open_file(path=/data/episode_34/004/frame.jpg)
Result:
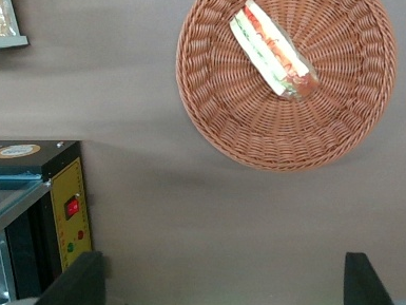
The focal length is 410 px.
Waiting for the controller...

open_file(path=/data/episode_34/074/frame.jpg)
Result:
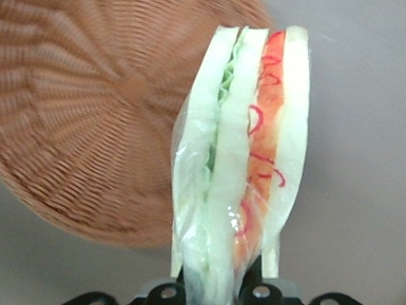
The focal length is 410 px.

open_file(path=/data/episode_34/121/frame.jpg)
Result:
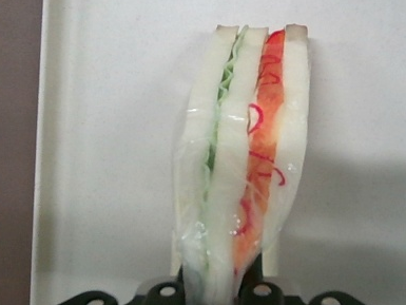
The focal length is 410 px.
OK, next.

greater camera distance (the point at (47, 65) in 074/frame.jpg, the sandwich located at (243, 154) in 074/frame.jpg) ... The point at (47, 65) in 074/frame.jpg
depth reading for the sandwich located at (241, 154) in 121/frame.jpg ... 5.6 inches
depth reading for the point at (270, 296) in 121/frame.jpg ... 4.6 inches
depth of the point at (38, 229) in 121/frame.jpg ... 9.9 inches
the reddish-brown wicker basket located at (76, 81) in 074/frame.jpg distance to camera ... 16.7 inches
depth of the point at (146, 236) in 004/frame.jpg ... 27.6 inches
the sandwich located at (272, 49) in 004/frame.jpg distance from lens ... 19.1 inches
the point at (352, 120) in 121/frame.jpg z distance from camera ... 8.3 inches
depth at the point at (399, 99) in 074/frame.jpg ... 15.1 inches
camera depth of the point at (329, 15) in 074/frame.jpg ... 14.8 inches
